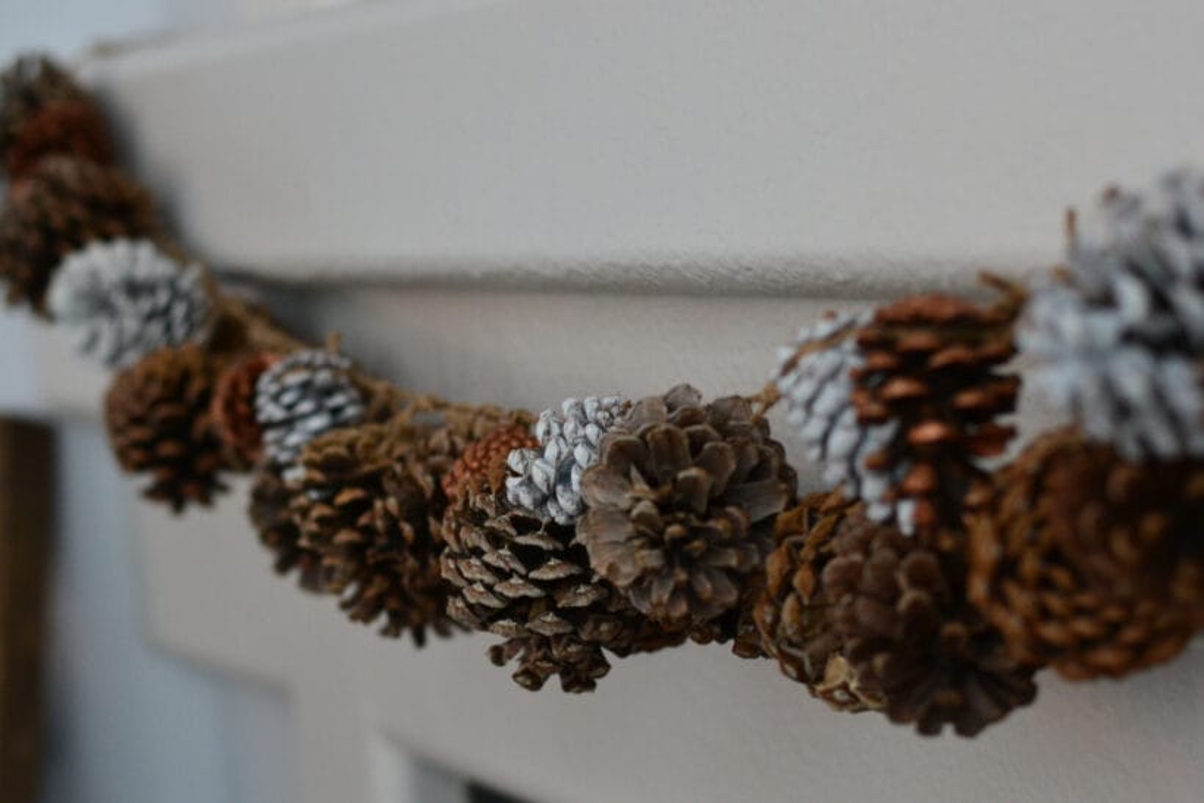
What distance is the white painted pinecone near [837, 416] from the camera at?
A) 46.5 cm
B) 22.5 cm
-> A
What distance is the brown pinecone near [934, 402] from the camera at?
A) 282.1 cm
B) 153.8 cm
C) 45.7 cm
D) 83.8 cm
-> C
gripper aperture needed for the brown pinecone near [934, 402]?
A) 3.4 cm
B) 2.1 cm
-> A
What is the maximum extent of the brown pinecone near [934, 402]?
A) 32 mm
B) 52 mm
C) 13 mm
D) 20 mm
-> B
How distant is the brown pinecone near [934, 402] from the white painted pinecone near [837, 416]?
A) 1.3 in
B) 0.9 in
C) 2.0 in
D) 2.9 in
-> B
